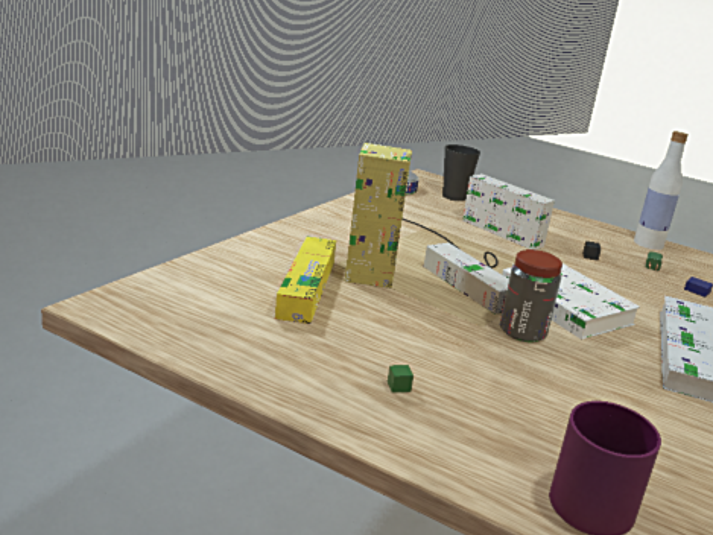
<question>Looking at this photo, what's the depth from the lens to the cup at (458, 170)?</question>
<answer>1422 mm</answer>
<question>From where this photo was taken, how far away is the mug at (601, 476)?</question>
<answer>586 mm</answer>
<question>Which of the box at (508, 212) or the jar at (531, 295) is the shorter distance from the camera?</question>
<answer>the jar</answer>
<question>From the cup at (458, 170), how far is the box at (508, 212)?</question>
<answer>200 mm</answer>
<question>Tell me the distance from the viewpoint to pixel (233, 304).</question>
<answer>940 mm</answer>
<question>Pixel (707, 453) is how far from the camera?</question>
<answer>733 mm</answer>
